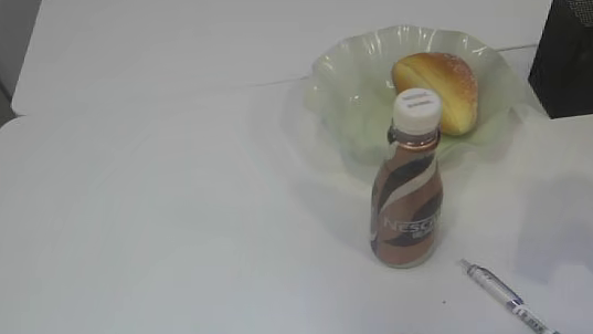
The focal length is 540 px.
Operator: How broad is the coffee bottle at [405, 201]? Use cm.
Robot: ~4.7 cm
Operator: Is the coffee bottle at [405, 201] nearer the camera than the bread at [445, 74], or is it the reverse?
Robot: the coffee bottle
